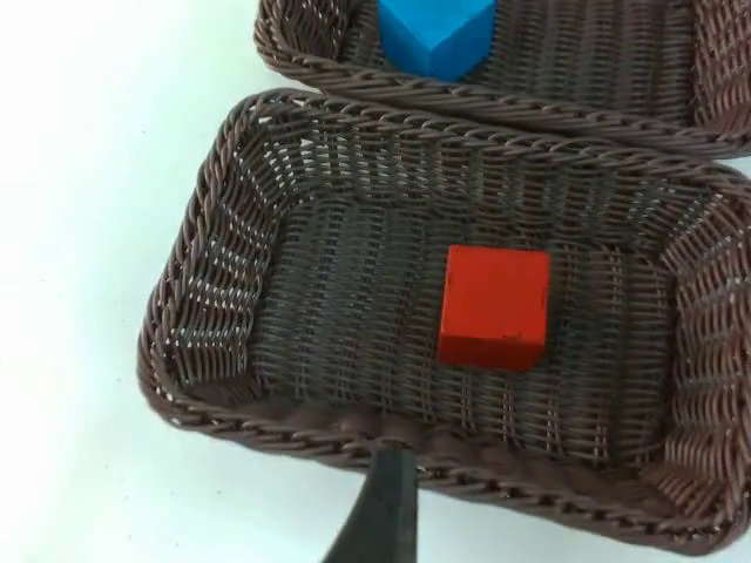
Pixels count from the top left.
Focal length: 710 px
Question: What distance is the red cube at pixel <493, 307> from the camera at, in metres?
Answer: Approximately 0.341 m

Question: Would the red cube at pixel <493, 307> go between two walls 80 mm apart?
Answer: Yep

